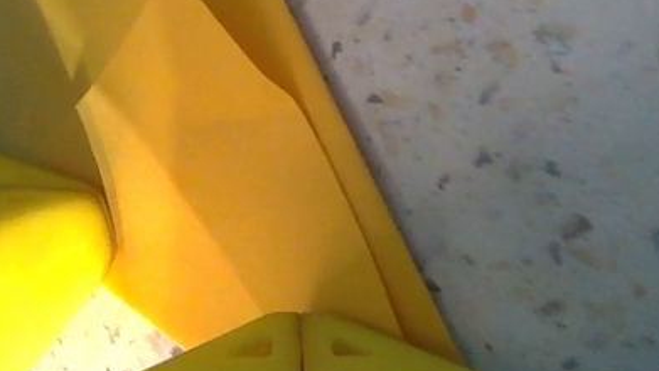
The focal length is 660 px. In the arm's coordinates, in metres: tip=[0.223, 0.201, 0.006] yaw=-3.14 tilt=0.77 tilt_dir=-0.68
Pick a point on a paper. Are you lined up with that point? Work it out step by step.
Paper: pixel (115, 46)
Spot straight below the gripper: (316, 344)
Offset right in the image ≈ -0.045 m
Offset up in the image ≈ 0.046 m
Image right, in the arm's axes = (cos(yaw), sin(yaw)) = (cos(-3.14), sin(-3.14)) = (-1.000, -0.002)
Image up, in the arm's axes = (-sin(yaw), cos(yaw)) = (0.002, -1.000)
Move = offset right × image right + offset up × image up = -0.045 × (-1.000, -0.002) + 0.046 × (0.002, -1.000) = (0.045, -0.046) m
Goal = tip + move = (0.223, 0.201) + (0.045, -0.046) = (0.268, 0.155) m
Distance to move = √(0.045² + (-0.046)²) = 0.064 m
Lined up (within 0.02 m)? 0.064 ≥ 0.02, so no
